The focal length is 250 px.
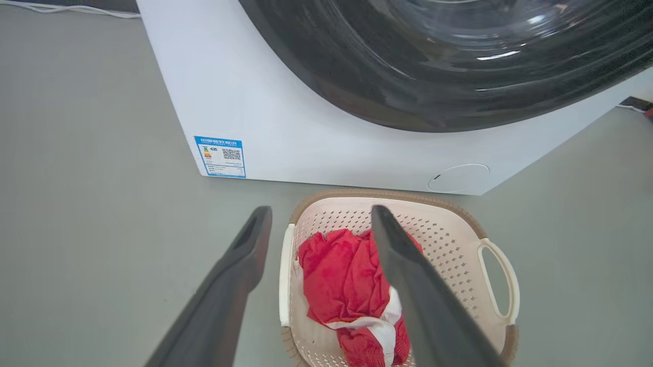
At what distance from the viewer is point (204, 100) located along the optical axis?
33.8 centimetres

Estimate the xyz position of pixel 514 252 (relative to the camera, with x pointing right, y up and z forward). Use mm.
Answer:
(442, -131, 576)

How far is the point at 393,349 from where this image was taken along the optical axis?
332 mm

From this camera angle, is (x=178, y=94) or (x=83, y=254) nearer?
(x=178, y=94)

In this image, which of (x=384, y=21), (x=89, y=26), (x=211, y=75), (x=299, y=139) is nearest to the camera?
(x=384, y=21)

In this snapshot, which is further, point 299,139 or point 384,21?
point 299,139

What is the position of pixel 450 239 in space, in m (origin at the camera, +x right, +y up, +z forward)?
(0.211, -0.073, 0.423)

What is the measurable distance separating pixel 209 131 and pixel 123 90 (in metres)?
0.40

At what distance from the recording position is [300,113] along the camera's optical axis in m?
0.36

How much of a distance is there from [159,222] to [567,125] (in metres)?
0.71

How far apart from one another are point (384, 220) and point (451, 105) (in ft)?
0.92

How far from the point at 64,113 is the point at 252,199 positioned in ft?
1.57

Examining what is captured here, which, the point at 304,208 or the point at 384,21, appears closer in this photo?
the point at 384,21

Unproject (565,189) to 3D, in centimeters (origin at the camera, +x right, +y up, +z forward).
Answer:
(71.5, 1.9, 72.2)

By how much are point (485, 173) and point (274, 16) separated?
0.48 meters

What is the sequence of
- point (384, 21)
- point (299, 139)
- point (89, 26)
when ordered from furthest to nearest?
point (89, 26), point (299, 139), point (384, 21)

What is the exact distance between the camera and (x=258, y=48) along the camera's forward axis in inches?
10.57

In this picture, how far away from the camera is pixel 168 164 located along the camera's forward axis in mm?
521

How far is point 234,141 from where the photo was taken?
41.6 centimetres

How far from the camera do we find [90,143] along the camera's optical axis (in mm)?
513

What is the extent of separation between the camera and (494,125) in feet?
1.10

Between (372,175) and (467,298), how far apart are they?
0.879 ft

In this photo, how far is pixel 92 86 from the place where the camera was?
584mm
